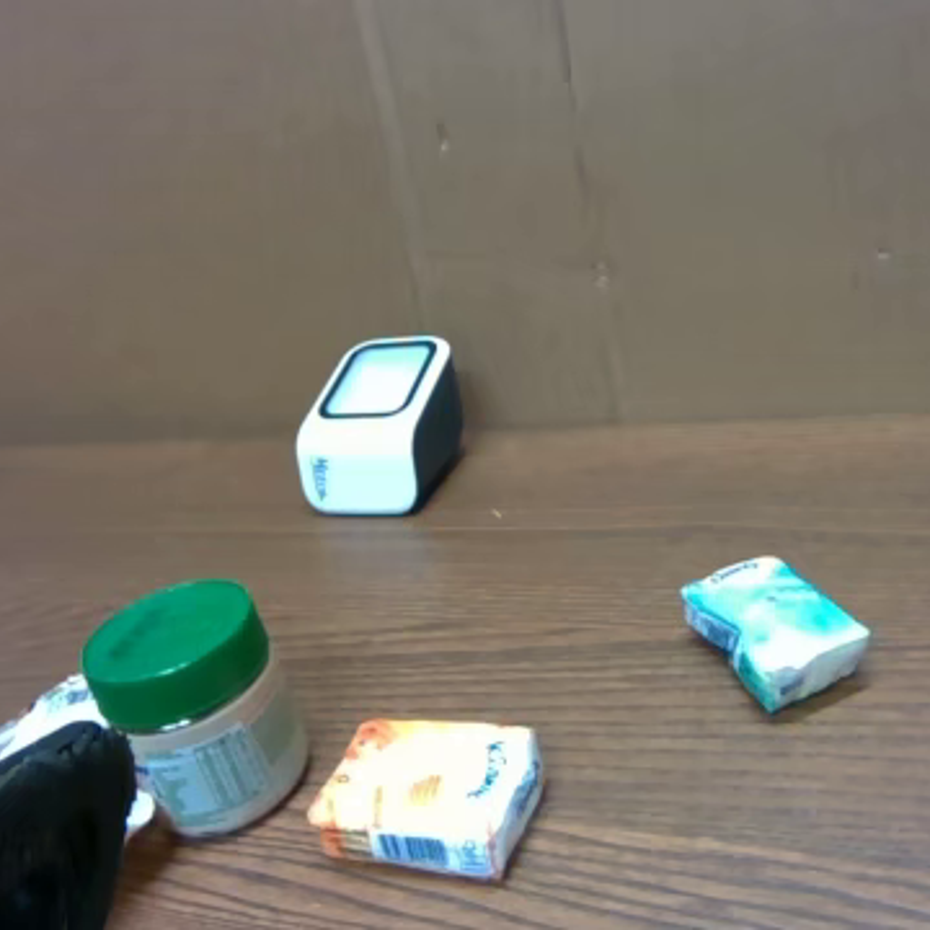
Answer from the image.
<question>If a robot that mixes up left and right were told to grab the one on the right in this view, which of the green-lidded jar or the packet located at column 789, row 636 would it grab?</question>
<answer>the green-lidded jar</answer>
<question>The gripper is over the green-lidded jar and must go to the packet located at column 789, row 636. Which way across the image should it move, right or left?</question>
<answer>right</answer>
